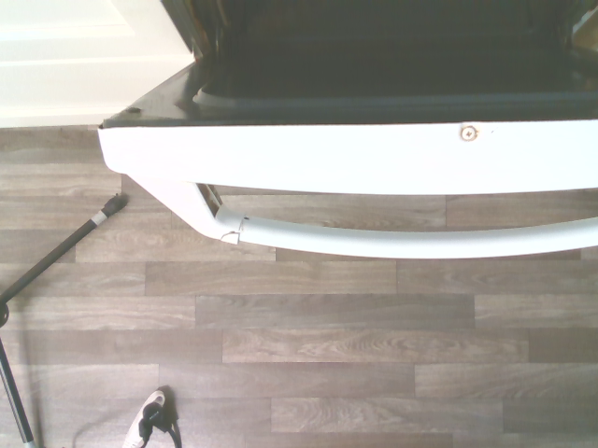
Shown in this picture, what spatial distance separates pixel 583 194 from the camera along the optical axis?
1106 mm

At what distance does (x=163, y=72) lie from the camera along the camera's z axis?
78.6cm

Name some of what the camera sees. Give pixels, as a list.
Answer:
- grey wood floor (308, 355)

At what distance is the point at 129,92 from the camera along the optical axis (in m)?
0.878

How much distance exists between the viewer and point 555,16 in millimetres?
734

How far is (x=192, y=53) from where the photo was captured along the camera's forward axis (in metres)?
0.716
